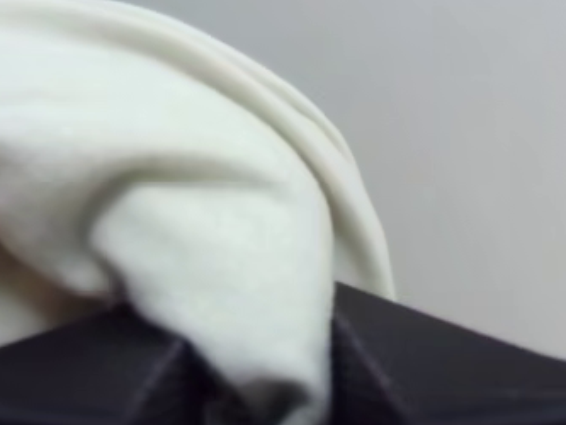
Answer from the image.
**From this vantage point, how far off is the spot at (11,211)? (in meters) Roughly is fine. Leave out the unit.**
0.08

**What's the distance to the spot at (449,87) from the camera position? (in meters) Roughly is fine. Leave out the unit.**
0.35

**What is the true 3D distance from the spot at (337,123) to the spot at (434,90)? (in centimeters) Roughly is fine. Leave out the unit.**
7

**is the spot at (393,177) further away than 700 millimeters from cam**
No.

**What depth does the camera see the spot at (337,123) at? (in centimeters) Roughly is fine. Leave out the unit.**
37

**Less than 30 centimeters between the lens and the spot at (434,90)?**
No.

